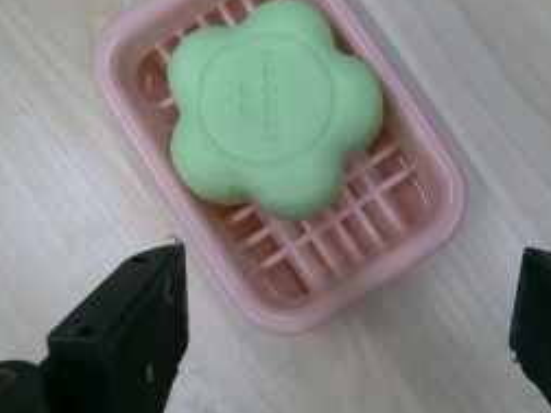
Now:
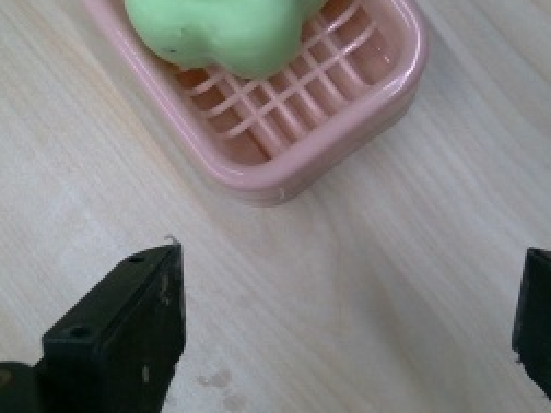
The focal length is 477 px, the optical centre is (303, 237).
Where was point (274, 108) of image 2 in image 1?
[309, 241]
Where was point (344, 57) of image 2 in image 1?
[381, 195]
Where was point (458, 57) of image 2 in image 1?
[491, 190]
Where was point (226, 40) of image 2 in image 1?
[272, 200]
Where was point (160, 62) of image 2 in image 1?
[199, 200]
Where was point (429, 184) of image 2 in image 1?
[457, 314]
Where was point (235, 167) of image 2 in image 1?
[271, 311]
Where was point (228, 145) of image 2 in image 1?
[265, 277]
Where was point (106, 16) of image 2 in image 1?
[149, 152]
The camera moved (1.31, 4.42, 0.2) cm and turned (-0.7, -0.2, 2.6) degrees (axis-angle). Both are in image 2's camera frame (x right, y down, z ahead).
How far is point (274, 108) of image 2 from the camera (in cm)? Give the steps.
Same point in image 1: (309, 241)
Lens distortion: small
Without the rotation = (309, 241) rotated by (0.7, 0.2, -2.6) degrees = (311, 235)
Parallax in y = 235 - 108 = 127 px
Pixels from centre = 235 - 237 = -2 px
Depth = (focal length * move down - pixels from centre * move ahead) / parallax = (477 * 4.42 - (-2) * 0.2) / 127 = (2108.34 - (-0.4)) / 127 = 2108.74 / 127 = 16.6 cm
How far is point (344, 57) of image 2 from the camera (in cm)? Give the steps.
Same point in image 1: (381, 195)
Lens distortion: small
Without the rotation = (381, 195) rotated by (0.7, 0.2, -2.6) degrees = (381, 186)
Parallax in y = 186 - 57 = 129 px
Pixels from centre = 186 - 237 = -51 px
Depth = (focal length * move down - pixels from centre * move ahead) / parallax = (477 * 4.42 - (-51) * 0.2) / 129 = (2108.34 - (-10.2)) / 129 = 2118.54 / 129 = 16.4 cm
